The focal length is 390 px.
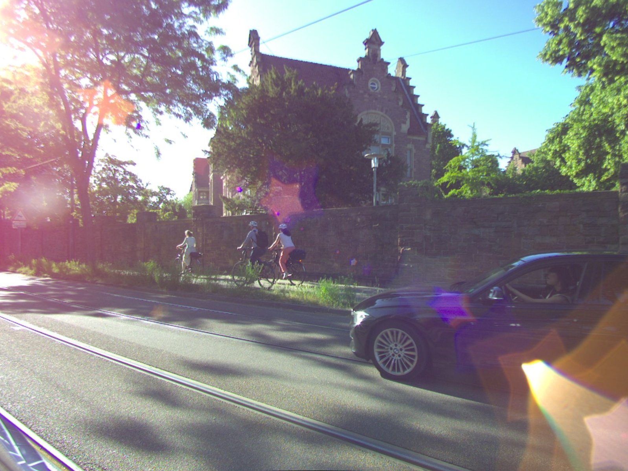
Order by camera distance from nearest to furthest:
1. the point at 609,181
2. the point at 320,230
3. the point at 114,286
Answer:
the point at 320,230 → the point at 114,286 → the point at 609,181

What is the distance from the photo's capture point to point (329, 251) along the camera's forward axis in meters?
12.2

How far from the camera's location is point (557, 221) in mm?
8408

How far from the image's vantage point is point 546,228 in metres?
8.55

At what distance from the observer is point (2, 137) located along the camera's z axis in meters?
22.4

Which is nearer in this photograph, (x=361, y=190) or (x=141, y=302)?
(x=141, y=302)

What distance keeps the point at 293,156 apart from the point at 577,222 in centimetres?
1251

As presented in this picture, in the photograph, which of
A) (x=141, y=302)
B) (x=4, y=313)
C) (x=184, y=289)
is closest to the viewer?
(x=4, y=313)

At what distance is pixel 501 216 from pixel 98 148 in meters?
14.6

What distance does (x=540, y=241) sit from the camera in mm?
8623

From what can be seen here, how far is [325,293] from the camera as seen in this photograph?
8729 mm

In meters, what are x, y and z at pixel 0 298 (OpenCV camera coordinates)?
(-8.80, 1.72, 11.05)

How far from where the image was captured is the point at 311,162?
2008 cm

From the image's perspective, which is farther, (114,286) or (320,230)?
(114,286)

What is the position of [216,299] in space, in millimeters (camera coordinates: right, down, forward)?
(-2494, 1584, 10046)

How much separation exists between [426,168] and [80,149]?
30.6 metres

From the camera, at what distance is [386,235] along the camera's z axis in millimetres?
10991

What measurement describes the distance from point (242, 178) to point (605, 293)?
1746 cm

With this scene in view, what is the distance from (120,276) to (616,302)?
44.7ft

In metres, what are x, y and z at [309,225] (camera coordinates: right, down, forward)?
(-0.16, -0.33, 12.76)

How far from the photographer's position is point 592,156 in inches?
562

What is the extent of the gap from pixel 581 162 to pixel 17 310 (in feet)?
59.7

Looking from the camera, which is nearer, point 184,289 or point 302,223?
point 184,289
